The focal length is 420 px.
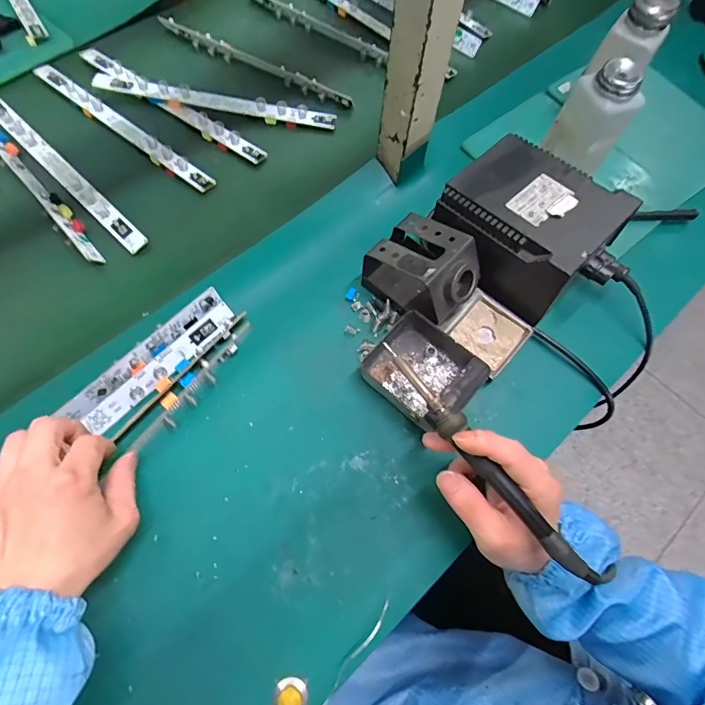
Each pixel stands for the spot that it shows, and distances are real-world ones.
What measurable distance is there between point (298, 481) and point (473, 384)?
0.556 ft

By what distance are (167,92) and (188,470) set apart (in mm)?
445

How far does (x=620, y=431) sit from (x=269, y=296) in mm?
1034

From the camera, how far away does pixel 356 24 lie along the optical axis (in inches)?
23.17

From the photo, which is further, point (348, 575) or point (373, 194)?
point (373, 194)

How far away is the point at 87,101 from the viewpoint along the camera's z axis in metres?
0.509

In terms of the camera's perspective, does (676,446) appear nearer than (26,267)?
No

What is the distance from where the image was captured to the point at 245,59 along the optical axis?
21.71 inches

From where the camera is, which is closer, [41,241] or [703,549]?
[41,241]

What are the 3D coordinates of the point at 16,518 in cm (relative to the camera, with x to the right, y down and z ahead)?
(-20.2, 10.0, 25.5)

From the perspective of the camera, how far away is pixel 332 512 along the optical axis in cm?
35.0

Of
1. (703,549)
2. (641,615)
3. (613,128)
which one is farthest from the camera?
(703,549)

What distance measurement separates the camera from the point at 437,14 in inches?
12.86

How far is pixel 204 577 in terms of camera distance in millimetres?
330

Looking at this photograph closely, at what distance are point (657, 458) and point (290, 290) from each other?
102.7cm

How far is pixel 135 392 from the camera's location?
1.213 feet

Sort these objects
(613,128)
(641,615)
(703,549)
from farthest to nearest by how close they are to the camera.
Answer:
(703,549) → (613,128) → (641,615)

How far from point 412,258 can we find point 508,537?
231mm

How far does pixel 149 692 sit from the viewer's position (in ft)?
1.000

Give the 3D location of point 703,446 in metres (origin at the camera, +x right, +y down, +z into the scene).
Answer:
(0.895, 0.241, 1.083)

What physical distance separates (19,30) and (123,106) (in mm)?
202

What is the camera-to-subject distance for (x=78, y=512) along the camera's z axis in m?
0.266

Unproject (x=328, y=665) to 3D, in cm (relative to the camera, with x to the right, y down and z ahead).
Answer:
(-1.8, 22.9, 31.1)
